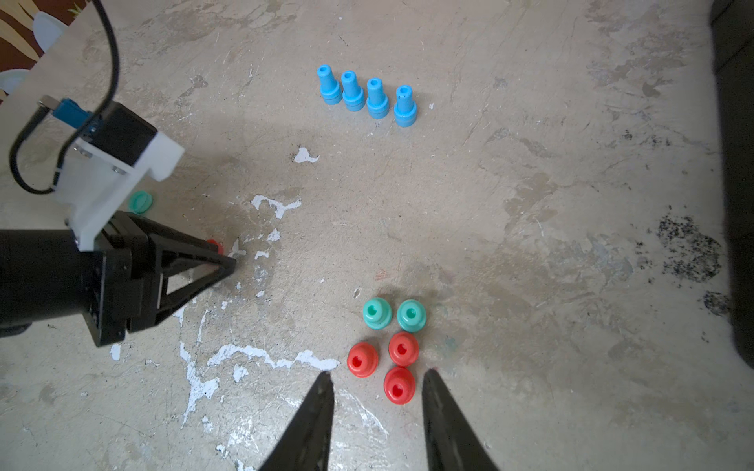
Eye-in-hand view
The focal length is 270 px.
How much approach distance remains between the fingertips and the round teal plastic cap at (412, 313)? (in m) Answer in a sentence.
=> Along the tool axis, the round teal plastic cap at (412, 313) sits beyond the tool tip by 0.106 m.
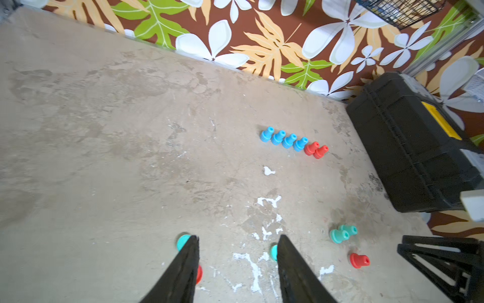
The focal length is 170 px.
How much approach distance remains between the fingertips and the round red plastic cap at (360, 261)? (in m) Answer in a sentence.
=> Along the tool axis, the round red plastic cap at (360, 261) sits beyond the tool tip by 0.148 m.
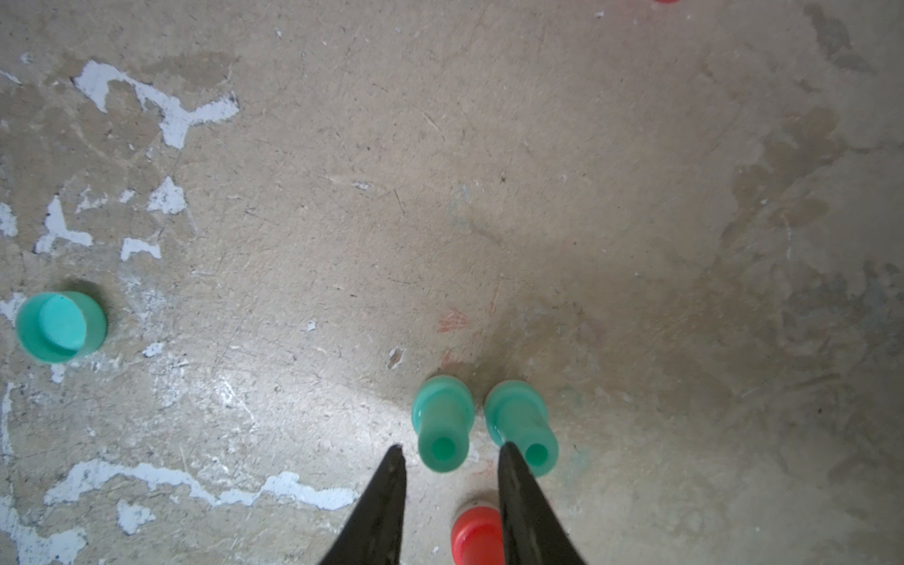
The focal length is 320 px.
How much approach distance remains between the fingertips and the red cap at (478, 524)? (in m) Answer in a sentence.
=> Along the tool axis, the red cap at (478, 524) sits beyond the tool tip by 0.014 m.
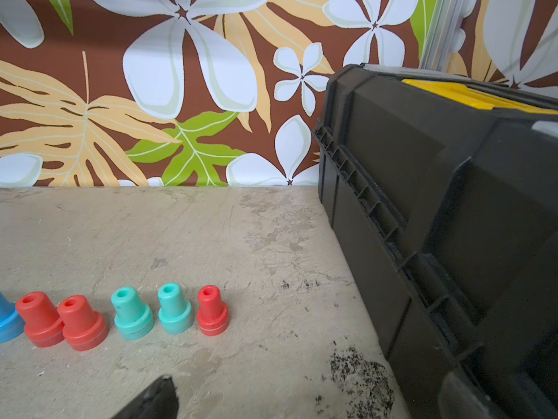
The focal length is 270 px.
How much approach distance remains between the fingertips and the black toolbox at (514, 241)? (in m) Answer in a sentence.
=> Along the tool axis, the black toolbox at (514, 241) sits beyond the tool tip by 0.036 m.
